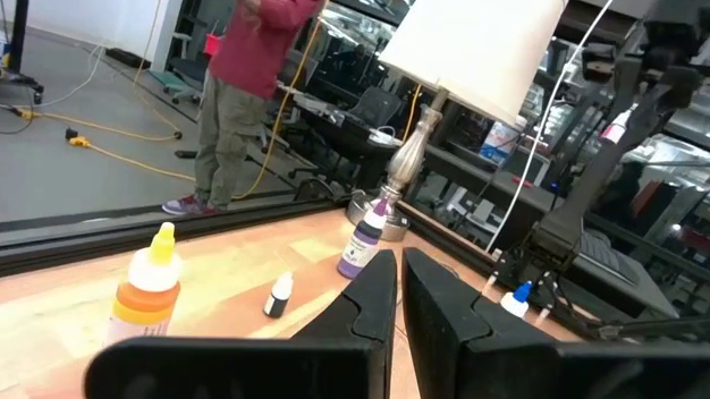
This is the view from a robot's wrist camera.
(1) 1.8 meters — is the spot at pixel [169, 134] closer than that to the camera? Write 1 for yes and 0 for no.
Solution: 0
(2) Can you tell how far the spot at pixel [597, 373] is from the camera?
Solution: 3.4 centimeters
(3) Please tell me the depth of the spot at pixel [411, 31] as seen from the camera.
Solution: 59.7 centimeters
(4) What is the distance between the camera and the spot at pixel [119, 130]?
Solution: 290.9 centimeters
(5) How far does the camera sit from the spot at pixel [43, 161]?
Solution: 210.2 centimeters
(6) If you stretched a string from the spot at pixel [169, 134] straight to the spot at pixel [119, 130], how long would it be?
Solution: 45.6 centimeters
